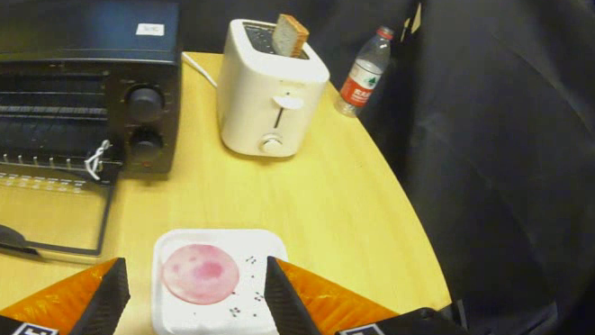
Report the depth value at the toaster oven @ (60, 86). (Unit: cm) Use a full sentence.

The depth of the toaster oven @ (60, 86) is 31.6 cm.

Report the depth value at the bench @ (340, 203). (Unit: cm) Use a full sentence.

The depth of the bench @ (340, 203) is 44.7 cm.

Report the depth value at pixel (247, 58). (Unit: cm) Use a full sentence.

The depth of pixel (247, 58) is 33.9 cm.

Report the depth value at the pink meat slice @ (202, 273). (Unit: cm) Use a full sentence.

The depth of the pink meat slice @ (202, 273) is 28.9 cm.

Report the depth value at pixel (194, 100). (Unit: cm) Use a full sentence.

The depth of pixel (194, 100) is 52.3 cm.

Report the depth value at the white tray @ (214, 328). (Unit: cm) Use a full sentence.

The depth of the white tray @ (214, 328) is 24.8 cm.

